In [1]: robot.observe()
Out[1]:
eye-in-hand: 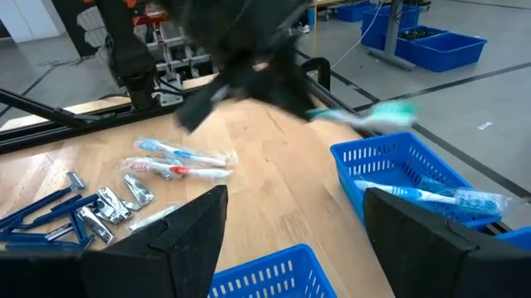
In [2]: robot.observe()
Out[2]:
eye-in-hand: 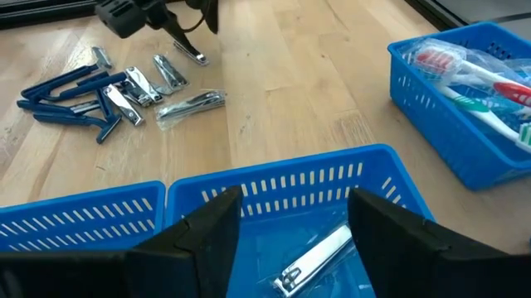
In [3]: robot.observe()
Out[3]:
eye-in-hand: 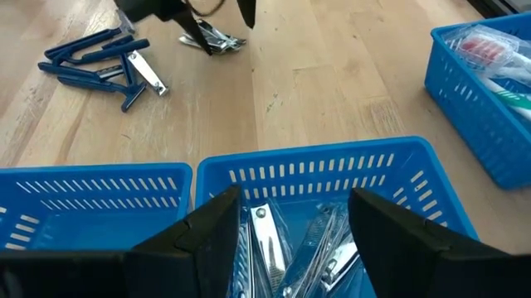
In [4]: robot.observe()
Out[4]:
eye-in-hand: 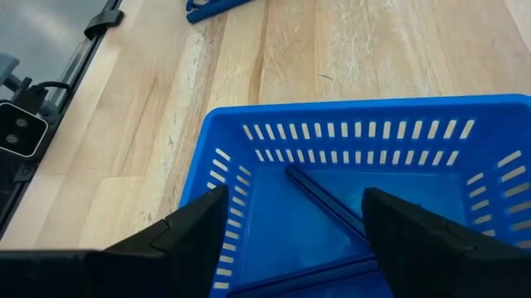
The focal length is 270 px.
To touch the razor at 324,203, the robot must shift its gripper 2.5 centimeters to the right, 3.3 centimeters down and 4.8 centimeters forward.
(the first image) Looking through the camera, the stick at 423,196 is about 28.6 centimeters away.
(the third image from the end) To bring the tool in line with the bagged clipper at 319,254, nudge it right.
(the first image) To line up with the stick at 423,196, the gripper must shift right.
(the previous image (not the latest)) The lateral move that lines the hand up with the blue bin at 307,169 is 1.8 centimeters to the right.
